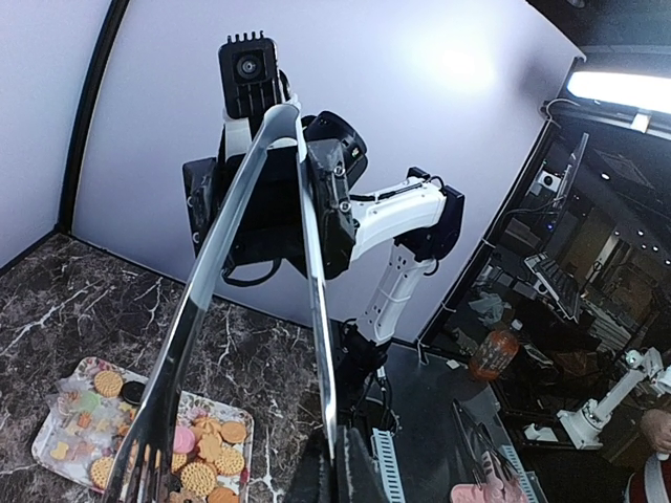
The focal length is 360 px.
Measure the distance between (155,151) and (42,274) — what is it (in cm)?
36.6

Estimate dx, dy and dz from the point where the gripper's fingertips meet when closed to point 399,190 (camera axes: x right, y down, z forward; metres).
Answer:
(0.097, -0.139, 0.385)

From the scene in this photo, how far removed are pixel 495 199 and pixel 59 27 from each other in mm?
999

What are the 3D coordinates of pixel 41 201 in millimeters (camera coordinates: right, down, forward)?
(-649, -117, 636)

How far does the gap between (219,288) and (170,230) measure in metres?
0.185

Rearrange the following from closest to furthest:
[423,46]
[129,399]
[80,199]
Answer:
[129,399], [423,46], [80,199]

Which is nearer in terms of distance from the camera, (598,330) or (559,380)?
(559,380)

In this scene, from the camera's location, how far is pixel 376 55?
651mm

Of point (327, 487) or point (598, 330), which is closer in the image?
point (327, 487)

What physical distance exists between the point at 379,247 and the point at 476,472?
1.806ft

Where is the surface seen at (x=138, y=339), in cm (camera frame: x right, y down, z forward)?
(-34.1, 15.6, 58.1)

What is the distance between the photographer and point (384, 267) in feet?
2.857

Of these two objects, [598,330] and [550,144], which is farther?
[598,330]

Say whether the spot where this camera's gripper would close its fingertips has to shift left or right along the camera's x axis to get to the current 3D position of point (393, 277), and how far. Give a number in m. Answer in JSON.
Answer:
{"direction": "right", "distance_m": 0.105}

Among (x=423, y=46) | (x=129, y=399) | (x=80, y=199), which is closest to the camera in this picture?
(x=129, y=399)

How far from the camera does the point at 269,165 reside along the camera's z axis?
213 mm

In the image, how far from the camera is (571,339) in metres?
3.112

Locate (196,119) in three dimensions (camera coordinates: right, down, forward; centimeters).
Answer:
(-27.9, -28.5, 70.3)

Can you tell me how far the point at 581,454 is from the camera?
2.463 ft

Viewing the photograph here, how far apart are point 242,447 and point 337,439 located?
0.488 meters

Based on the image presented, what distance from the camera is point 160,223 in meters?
0.799

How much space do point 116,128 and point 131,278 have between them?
1.133ft

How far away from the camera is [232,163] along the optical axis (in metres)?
0.207

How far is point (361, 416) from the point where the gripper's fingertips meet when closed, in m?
0.622

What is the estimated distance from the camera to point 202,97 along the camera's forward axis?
0.683 metres

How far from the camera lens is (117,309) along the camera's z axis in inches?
24.12

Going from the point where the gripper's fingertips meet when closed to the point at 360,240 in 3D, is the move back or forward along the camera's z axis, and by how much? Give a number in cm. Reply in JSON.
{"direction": "forward", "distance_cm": 31.5}
